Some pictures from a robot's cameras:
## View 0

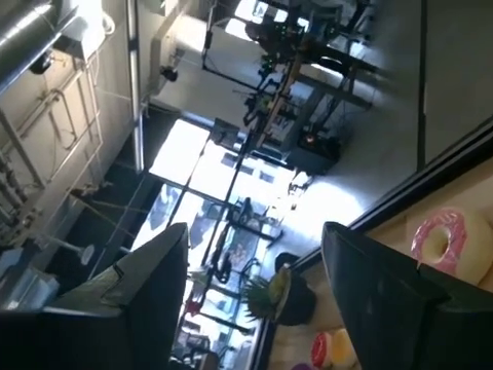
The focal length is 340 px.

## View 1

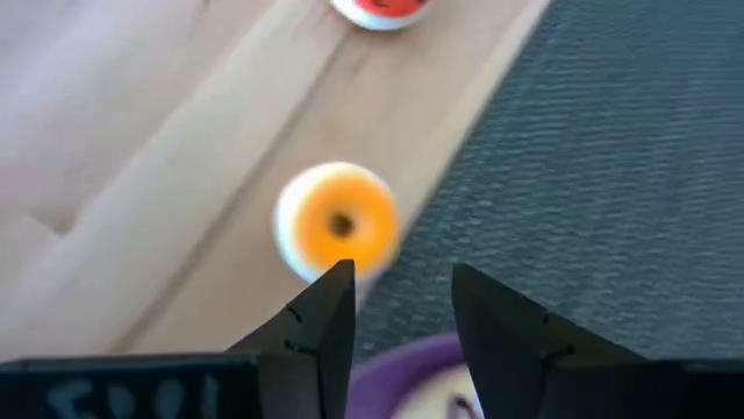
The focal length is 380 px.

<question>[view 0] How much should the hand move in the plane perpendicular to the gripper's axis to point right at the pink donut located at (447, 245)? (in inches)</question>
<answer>Right 7.7 in and down 4.3 in</answer>
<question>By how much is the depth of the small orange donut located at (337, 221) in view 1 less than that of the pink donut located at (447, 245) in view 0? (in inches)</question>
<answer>6.4 in</answer>
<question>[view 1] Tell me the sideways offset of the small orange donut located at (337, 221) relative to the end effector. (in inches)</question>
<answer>Left 1.0 in</answer>
